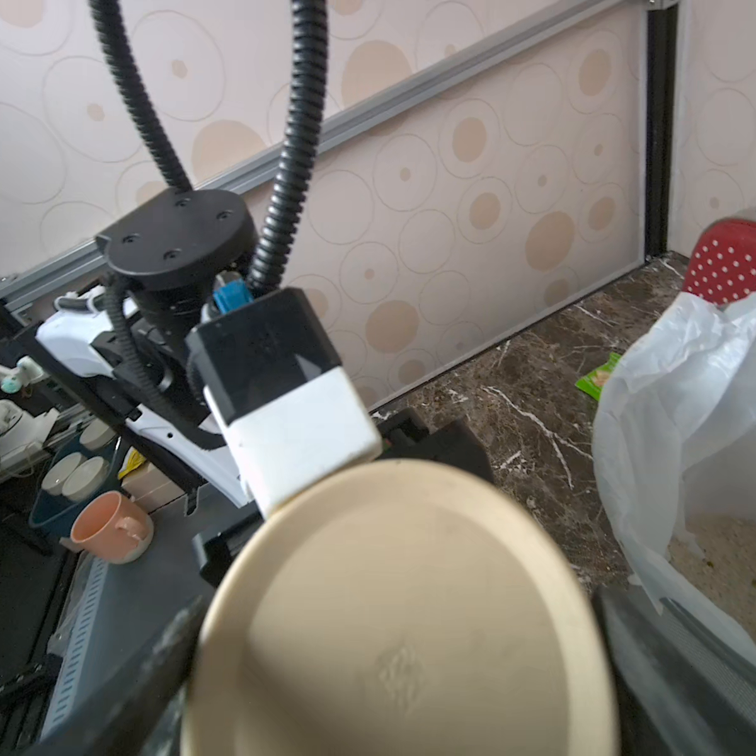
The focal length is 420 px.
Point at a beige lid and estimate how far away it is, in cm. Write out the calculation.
Location: (352, 584)
Endpoints: (210, 608), (589, 608)
Size in pixels = 589 − 210 = 379 px
Physical size ≈ 7.5 cm
Depth = focal length × physical size / size in pixels = 420 × 7.5 / 379 = 8.3 cm
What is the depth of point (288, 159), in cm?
11.6
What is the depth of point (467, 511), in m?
0.091
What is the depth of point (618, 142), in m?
0.742
